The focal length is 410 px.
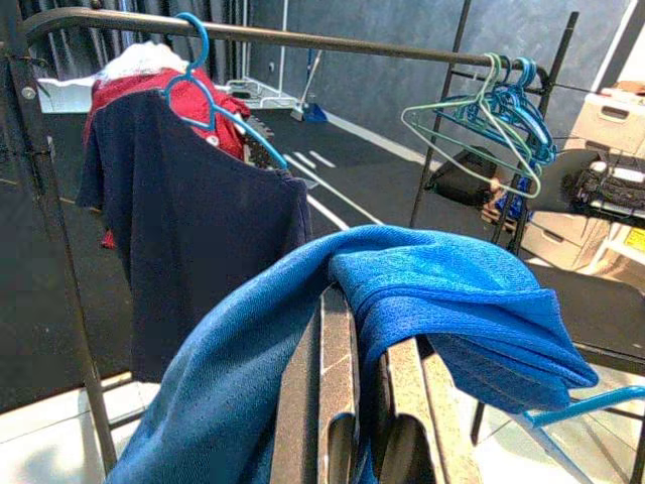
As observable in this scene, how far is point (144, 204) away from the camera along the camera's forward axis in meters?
0.53

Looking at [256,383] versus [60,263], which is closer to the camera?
[256,383]

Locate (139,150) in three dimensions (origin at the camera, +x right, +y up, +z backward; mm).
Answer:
(-230, 111, -507)

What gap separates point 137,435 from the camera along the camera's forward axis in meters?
0.13

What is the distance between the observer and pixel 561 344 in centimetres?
9.6

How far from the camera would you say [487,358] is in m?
0.09

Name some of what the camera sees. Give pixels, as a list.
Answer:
- black rack rail (303,36)

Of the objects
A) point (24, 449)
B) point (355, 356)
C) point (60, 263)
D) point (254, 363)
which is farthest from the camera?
point (24, 449)

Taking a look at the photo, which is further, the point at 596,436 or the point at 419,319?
the point at 596,436

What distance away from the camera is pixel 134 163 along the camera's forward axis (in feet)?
1.69

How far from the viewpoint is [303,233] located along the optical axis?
0.52 metres

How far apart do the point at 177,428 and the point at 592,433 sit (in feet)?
4.80

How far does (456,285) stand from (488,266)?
0.75 inches

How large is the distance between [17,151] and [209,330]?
1.548 feet

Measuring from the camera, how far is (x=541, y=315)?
9.2 centimetres

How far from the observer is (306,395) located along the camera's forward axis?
6.6cm

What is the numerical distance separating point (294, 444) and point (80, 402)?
1.21 m

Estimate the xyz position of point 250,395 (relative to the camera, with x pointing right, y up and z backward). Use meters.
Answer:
(-0.018, -0.036, -0.096)
